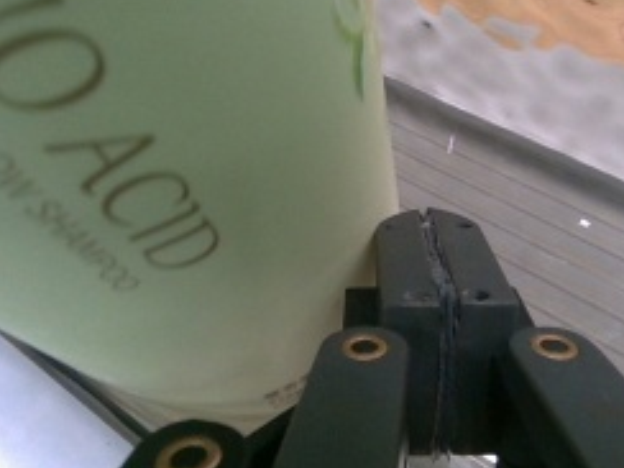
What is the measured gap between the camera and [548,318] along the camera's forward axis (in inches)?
6.60

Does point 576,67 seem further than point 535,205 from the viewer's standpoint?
No

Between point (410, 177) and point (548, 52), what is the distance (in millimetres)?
63

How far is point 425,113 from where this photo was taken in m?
0.214

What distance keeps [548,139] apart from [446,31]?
54 millimetres

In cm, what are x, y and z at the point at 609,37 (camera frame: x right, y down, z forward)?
(8.4, -5.6, 14.8)

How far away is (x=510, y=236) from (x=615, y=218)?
3.6 cm

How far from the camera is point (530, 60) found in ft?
0.565

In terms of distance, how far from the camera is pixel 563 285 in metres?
0.172

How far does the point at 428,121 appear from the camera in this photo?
0.696 feet

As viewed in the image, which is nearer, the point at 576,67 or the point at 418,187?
the point at 576,67

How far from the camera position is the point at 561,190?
18.8 centimetres

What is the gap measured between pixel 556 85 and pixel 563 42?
18 millimetres

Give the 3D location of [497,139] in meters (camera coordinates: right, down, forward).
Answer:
(0.070, -0.036, 0.202)

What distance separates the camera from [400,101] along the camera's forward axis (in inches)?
8.64

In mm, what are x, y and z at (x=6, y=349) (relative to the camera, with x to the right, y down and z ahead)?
(-101, 38, 198)

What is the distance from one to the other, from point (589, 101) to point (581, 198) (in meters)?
0.034

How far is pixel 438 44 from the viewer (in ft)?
0.637

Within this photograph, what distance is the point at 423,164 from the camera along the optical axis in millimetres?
203

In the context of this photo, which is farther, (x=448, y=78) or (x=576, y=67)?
(x=448, y=78)
